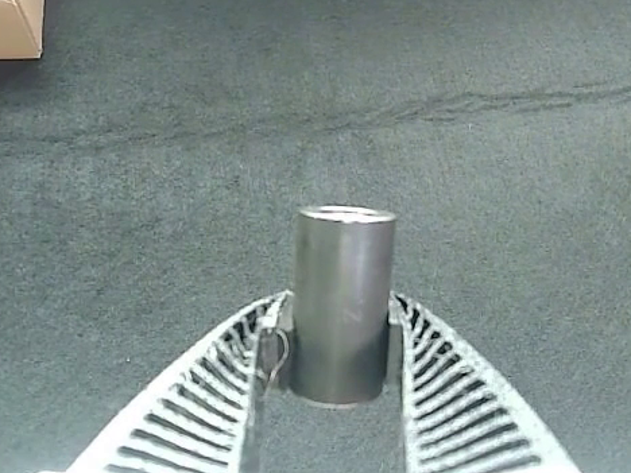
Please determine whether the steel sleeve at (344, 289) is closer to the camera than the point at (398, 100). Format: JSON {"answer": true}
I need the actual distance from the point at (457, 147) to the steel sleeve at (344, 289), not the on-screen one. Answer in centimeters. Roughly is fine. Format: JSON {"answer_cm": 23}
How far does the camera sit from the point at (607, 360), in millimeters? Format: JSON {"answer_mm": 284}
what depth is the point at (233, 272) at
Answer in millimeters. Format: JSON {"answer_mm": 283}
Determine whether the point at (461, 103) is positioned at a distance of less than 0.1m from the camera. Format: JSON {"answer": false}
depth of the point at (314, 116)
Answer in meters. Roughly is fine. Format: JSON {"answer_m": 0.32}
